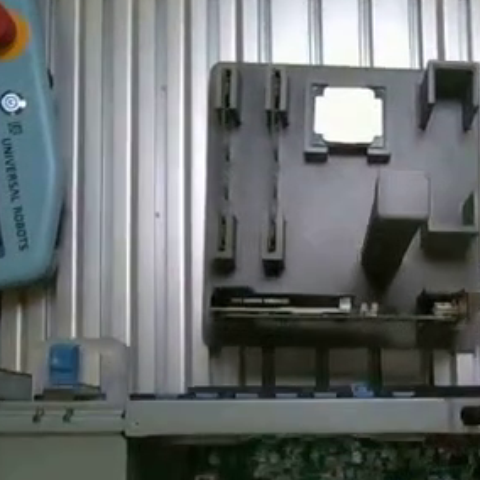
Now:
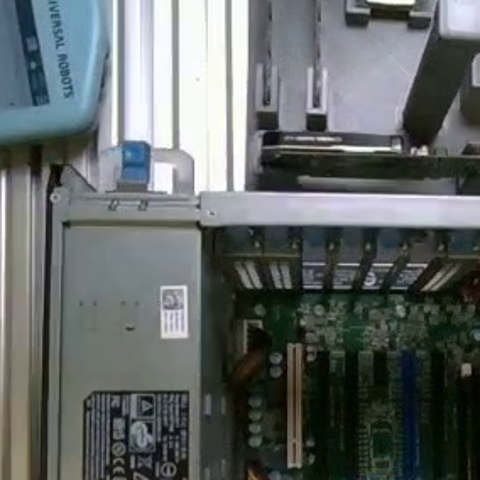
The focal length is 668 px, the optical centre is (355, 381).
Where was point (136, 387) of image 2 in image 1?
out of view
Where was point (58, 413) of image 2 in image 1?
out of view
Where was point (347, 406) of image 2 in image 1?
out of view
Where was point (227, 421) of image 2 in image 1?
out of view
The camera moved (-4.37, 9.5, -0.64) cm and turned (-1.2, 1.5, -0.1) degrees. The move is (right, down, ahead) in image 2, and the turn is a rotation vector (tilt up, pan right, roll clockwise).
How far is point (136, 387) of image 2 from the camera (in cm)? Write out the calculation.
Match in image 1: out of view, so can't triangulate
Depth ≈ 32.1 cm
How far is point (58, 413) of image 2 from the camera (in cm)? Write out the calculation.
Match in image 1: out of view, so can't triangulate
Depth ≈ 31.5 cm
